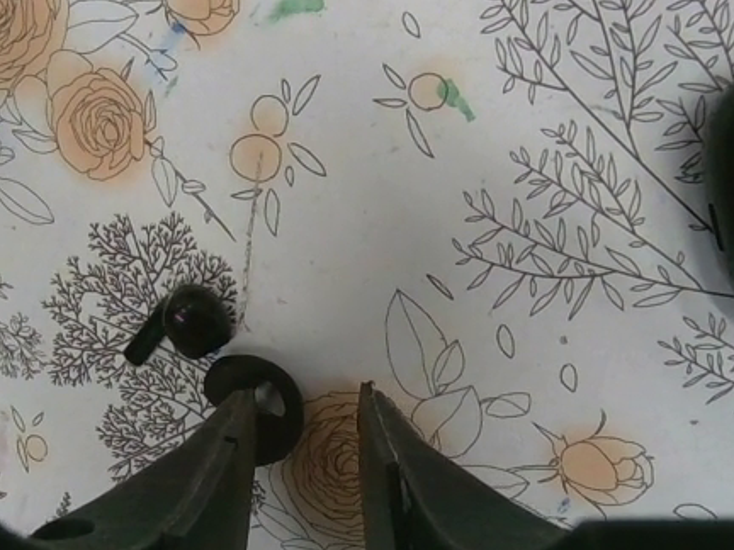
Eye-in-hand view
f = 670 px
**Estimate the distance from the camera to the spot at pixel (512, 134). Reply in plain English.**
It's about 14.6 cm away.

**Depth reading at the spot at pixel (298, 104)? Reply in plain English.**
Its depth is about 15.4 cm.

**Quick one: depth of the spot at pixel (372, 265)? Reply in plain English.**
The camera is 15.4 cm from the spot at pixel (372, 265).

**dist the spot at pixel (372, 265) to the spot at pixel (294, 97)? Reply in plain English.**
Around 4.2 cm, point to point.

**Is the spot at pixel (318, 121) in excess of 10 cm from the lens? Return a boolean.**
True

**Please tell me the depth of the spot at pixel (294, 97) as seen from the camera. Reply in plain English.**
15.5 cm, roughly.

